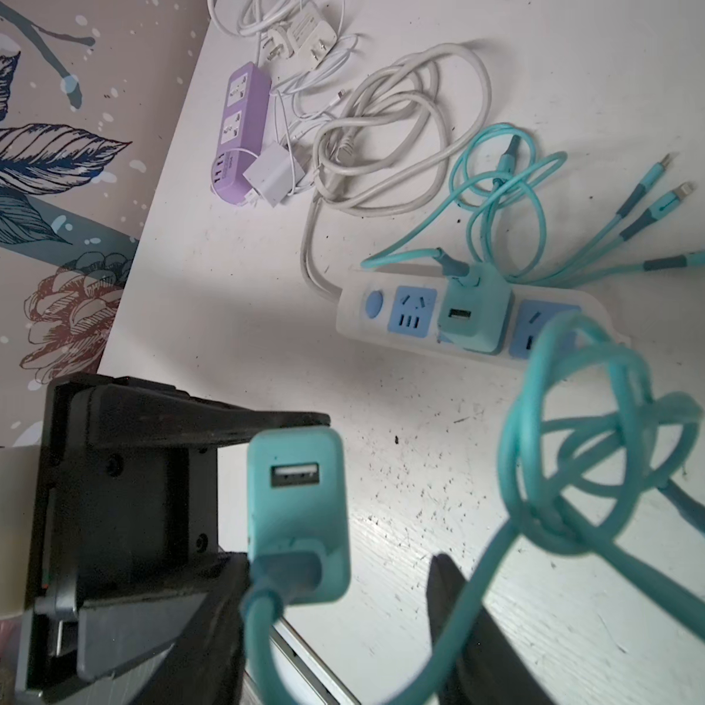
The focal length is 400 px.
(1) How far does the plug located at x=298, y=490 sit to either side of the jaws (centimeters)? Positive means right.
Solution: -1.0
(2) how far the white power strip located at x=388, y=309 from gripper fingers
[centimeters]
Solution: 22.5
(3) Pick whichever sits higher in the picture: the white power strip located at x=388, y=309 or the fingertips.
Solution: the white power strip located at x=388, y=309
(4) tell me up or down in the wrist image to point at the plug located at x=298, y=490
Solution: up
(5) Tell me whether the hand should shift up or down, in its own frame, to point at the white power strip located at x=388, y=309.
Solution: down
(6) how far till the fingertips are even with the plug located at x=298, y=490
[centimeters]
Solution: 1.3
